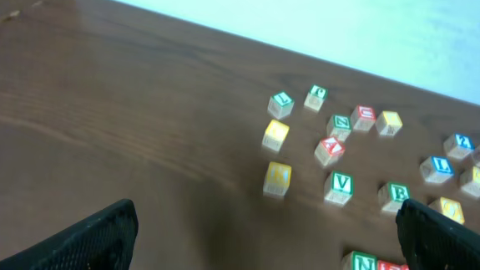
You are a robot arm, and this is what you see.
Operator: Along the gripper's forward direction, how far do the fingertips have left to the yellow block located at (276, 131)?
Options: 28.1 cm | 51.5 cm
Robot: 28.1 cm
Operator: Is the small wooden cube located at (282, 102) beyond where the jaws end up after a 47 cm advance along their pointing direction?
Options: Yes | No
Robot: No
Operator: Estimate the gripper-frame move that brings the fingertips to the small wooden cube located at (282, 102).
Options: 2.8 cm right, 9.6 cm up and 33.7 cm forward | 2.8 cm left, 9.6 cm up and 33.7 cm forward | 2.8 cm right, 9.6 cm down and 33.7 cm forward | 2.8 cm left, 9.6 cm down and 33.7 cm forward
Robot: 2.8 cm right, 9.6 cm down and 33.7 cm forward
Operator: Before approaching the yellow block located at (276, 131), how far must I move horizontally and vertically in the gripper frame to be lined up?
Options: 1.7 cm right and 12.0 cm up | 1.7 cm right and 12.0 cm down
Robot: 1.7 cm right and 12.0 cm down
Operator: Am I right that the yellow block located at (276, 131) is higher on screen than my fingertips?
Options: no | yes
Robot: yes
